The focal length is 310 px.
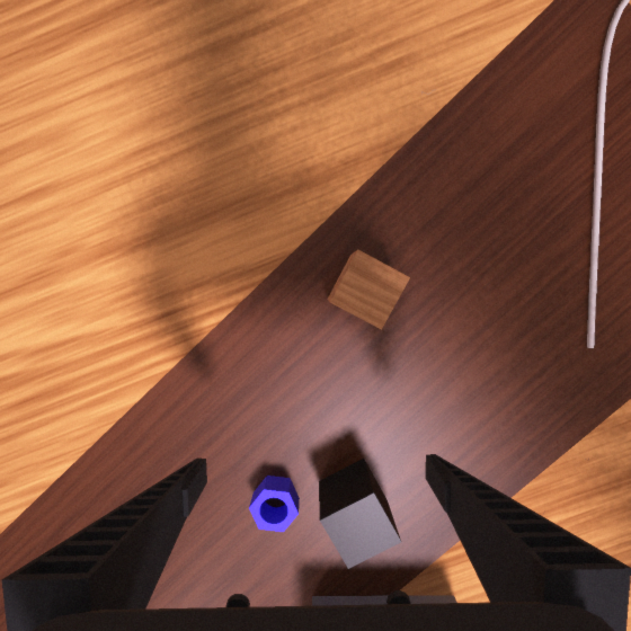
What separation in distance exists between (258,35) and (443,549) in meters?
0.327

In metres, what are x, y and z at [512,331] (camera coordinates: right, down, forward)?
(0.119, 0.010, 0.186)

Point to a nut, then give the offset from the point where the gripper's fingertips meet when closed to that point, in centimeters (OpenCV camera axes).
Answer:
[275, 514], offset (-2.5, 5.4, 5.1)

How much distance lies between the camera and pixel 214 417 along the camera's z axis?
19.1cm

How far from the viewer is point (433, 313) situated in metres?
0.185

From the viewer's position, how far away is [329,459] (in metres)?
0.195

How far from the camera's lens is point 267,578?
20.3 cm

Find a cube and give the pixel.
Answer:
(356, 514)

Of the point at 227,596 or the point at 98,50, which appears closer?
the point at 98,50

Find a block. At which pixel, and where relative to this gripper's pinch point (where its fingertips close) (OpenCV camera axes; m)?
[367,289], offset (0.026, -0.083, 0.012)

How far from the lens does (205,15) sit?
16.6cm

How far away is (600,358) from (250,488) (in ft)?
0.757

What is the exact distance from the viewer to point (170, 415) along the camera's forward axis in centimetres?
19.0

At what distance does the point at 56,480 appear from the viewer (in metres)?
0.195

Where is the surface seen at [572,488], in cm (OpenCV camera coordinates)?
(16.5, 11.1, 19.8)

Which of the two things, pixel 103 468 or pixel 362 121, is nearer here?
pixel 362 121

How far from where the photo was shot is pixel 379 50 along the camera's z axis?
169 mm

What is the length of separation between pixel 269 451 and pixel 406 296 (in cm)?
12.7

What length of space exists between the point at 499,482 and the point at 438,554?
2.46 inches
